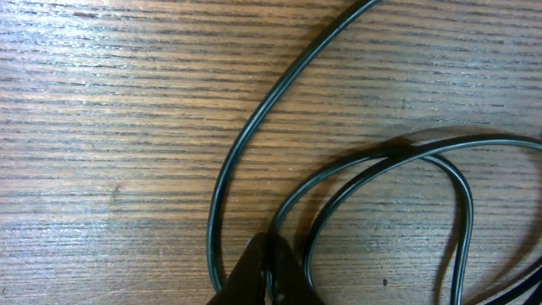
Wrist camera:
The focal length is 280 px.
Checking point [402, 250] against point [124, 170], the one with less depth is point [124, 170].
Checking point [490, 280] against point [35, 121], the one with less depth is point [35, 121].
Checking point [149, 39] against point [502, 196], the one with less depth is point [149, 39].
Point [416, 98] sits 9 centimeters from the camera.
The distance of point [35, 121] from point [124, 170] is about 3 centimeters.
